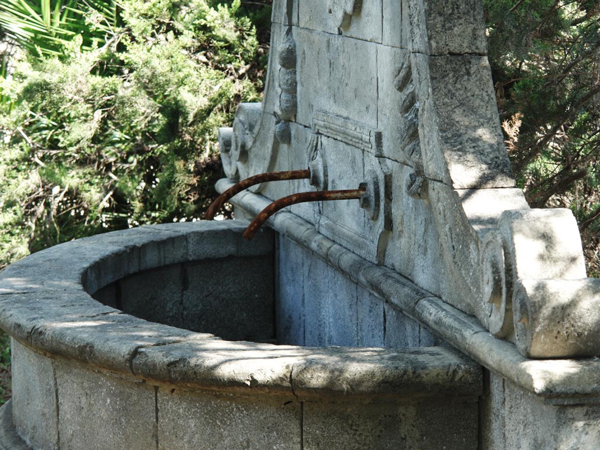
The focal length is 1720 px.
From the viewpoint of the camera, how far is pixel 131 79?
14.8 meters

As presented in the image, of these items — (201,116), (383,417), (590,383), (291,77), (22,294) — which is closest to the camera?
(590,383)

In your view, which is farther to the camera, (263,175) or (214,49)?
(214,49)

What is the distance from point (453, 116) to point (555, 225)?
3.63ft

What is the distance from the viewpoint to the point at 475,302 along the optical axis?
546 centimetres

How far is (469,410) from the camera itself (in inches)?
217

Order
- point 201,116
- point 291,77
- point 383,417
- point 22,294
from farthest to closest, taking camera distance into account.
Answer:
point 201,116, point 291,77, point 22,294, point 383,417

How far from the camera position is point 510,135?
8241 mm

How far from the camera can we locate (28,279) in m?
7.92

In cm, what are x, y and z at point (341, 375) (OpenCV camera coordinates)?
(13, 45, 520)

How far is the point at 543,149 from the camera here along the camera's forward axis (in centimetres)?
848

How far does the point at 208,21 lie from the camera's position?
48.4 feet

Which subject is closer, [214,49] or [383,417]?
[383,417]

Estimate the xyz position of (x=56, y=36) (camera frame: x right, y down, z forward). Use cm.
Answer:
(-223, -173, 1575)

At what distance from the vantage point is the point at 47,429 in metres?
6.79

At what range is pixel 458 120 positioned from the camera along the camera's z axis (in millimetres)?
5874

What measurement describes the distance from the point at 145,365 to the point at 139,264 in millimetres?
3991

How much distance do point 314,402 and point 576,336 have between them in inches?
40.9

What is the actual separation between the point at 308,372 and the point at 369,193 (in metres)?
2.01

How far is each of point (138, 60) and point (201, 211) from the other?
169 cm

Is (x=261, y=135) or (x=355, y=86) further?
(x=261, y=135)

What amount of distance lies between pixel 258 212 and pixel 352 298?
2746mm

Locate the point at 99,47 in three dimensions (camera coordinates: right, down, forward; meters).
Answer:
(-1.85, -1.63, 15.81)
